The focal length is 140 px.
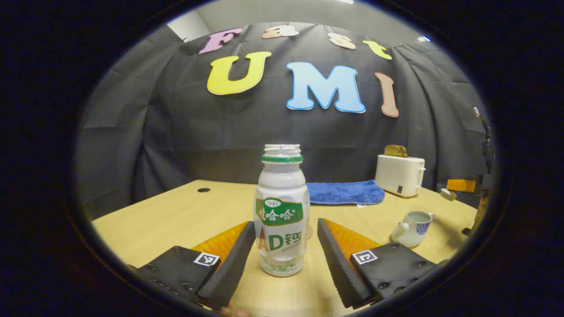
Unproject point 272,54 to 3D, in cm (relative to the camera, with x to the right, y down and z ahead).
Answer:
(-5.1, -62.1, 53.1)

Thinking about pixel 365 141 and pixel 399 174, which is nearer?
pixel 399 174

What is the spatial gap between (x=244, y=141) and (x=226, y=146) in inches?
3.68

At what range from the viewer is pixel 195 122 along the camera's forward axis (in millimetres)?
608

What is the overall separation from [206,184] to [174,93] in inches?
28.05

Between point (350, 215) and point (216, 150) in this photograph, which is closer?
point (350, 215)

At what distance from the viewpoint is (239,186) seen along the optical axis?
594 mm

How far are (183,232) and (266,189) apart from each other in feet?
0.938

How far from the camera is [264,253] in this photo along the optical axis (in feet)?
0.409

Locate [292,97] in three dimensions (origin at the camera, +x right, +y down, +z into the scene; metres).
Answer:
(0.042, -0.304, 0.544)

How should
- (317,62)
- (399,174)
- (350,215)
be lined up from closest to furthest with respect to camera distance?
(350,215) → (399,174) → (317,62)

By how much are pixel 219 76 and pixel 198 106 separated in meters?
0.214

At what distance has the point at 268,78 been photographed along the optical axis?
54.7 cm

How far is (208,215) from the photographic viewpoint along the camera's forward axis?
32.5 centimetres

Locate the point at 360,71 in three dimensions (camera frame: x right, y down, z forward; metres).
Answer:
(0.407, -0.534, 0.512)

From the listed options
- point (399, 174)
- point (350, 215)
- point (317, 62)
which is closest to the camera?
point (350, 215)

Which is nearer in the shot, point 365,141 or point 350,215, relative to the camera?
point 350,215

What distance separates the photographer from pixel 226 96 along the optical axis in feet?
1.898

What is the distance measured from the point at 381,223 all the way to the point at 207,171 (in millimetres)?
740

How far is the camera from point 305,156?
0.577 metres

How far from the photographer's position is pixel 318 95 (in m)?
0.532

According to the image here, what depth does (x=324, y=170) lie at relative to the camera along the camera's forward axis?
1.895 ft

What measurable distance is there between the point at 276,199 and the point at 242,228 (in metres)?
0.059
